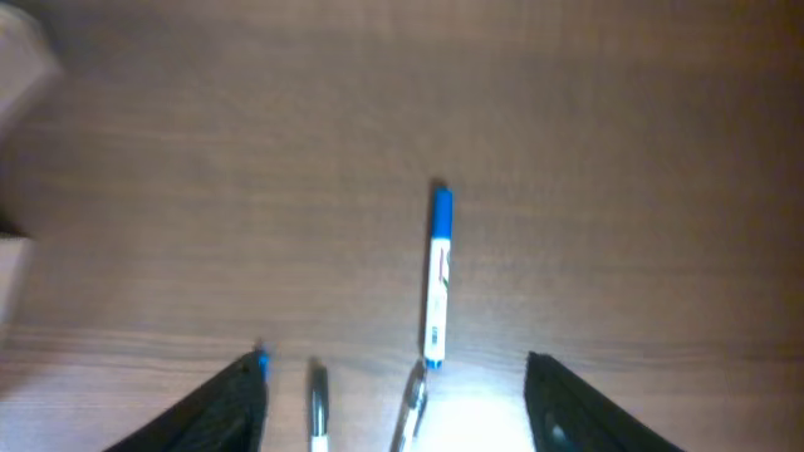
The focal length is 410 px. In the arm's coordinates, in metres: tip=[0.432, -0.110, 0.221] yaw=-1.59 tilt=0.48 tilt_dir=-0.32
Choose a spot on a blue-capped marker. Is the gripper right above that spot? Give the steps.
Blue-capped marker: at (442, 214)
Going straight down, the gripper lands at: (354, 276)
Offset right in the picture ≈ 0.068 m
Offset up in the picture ≈ 0.050 m
Picture right, in the arm's axes = (cos(yaw), sin(yaw)) = (cos(-1.59), sin(-1.59)) = (-0.019, -1.000)
Picture up, in the arm's axes = (-sin(yaw), cos(yaw)) = (1.000, -0.019)
Move = offset right × picture right + offset up × picture up = 0.068 × (-0.019, -1.000) + 0.050 × (1.000, -0.019) = (0.049, -0.069) m
Target = tip + move = (0.432, -0.110) + (0.049, -0.069) = (0.481, -0.179) m
Distance to move = √(0.049² + (-0.069)²) = 0.085 m
Lined up (within 0.02 m)? 0.085 ≥ 0.02, so no
